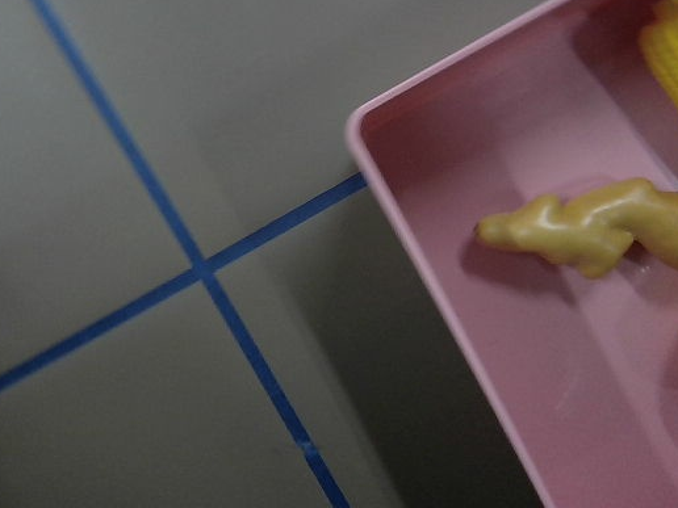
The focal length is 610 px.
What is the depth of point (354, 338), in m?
0.390
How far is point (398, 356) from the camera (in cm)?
38.9
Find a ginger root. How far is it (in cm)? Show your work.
Location: (589, 225)
Opposite edges: (584, 193), (589, 277)
Apparent size = √((589 − 584)² + (277 − 193)²) = 84 px
True size ≈ 4.8 cm
Distance from the camera = focal length × true size / apparent size = 610 × 4.8 / 84 = 34.9 cm
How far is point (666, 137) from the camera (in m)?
0.361
